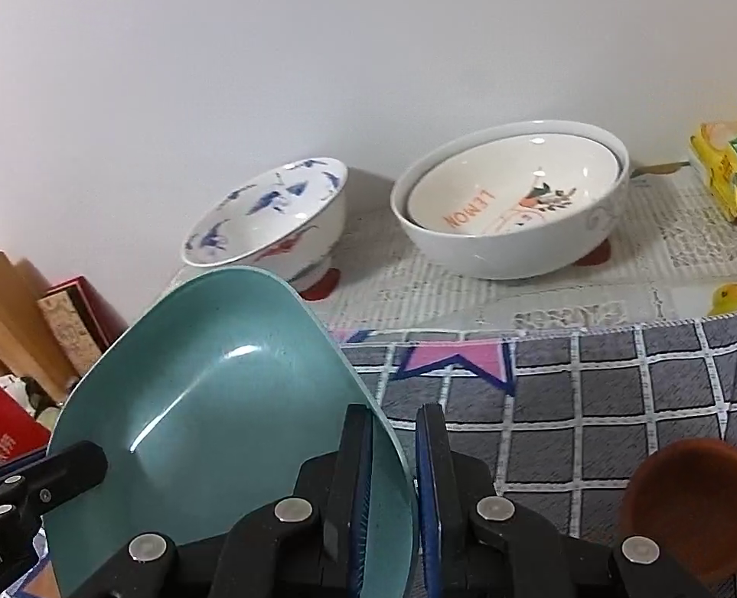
Answer this for the image: the point at (103, 47) closer to the camera than the point at (14, 455)? Write 1 for yes and 0 for no. 1
In the actual world, the point at (311, 1) is how far from the point at (234, 236) (meters)? Leave out the unit. 0.263
Who is nearer to the camera, the point at (204, 281) or the point at (311, 1)? point at (204, 281)
Compare the depth of the point at (6, 241) and the point at (234, 236); which is closer to the camera? point at (234, 236)
